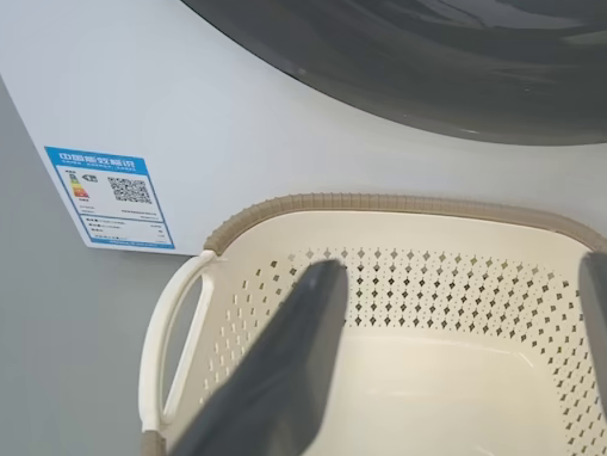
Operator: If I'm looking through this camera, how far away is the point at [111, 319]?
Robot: 514 millimetres
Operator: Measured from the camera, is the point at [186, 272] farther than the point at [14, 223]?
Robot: No
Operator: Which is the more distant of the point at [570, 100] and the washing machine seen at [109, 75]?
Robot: The washing machine seen at [109, 75]
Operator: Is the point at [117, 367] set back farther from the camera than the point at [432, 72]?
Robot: Yes
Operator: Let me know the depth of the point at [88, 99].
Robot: 401 millimetres
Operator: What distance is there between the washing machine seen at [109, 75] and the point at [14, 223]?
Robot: 238 millimetres
